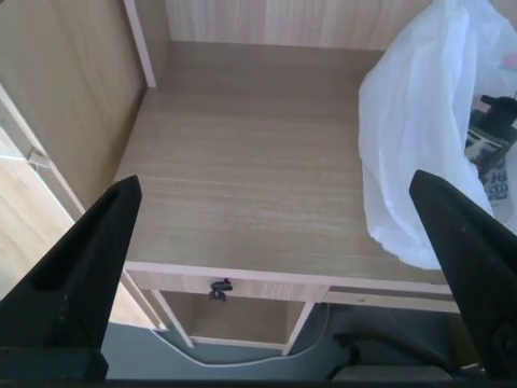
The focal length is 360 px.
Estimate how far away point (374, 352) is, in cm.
101.1
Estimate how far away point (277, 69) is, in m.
0.636
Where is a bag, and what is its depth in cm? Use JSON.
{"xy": [458, 58], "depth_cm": 35.9}
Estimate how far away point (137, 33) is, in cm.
52.2
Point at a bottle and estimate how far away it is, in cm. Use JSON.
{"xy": [493, 135], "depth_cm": 41.7}
